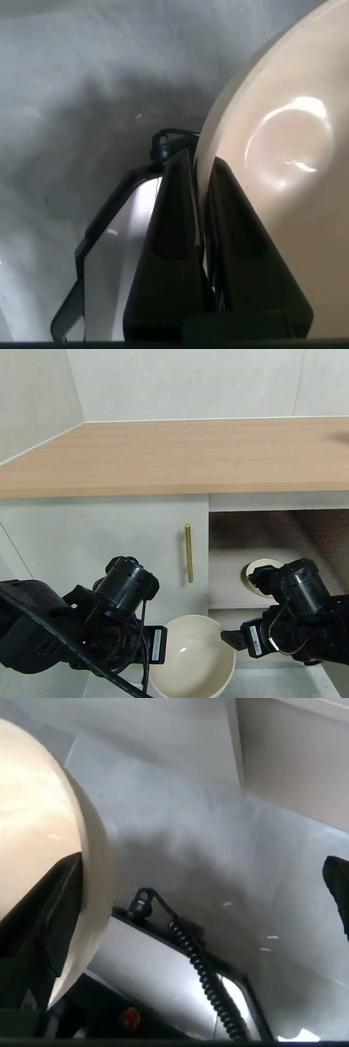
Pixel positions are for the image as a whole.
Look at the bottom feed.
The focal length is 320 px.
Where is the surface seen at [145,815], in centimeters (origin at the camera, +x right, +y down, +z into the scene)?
(-6.1, -12.2, 69.1)

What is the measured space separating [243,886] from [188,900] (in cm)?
11.8

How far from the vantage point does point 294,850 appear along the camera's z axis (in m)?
0.61

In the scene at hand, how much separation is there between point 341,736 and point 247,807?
7.92 inches

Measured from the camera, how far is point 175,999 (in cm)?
42.9

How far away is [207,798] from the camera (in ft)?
2.15

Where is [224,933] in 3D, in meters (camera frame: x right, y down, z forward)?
(0.102, 0.124, 0.650)

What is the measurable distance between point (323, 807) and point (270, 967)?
32.2 cm

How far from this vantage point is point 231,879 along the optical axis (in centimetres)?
64.3

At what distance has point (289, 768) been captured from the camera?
20.43 inches

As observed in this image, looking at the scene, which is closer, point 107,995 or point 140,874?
point 107,995

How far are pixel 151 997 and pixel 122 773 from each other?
479 mm

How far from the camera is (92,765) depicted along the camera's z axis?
724 millimetres

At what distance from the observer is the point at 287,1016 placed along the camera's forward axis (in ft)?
2.02

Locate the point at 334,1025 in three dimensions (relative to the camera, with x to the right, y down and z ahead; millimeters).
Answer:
(305, 290, 594)

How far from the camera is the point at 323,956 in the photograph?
1.964 ft

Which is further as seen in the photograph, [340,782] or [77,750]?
[77,750]

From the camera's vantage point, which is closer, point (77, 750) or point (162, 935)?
point (162, 935)

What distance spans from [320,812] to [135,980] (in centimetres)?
38.6

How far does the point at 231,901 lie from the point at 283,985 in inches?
7.62

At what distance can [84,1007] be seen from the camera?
482 millimetres
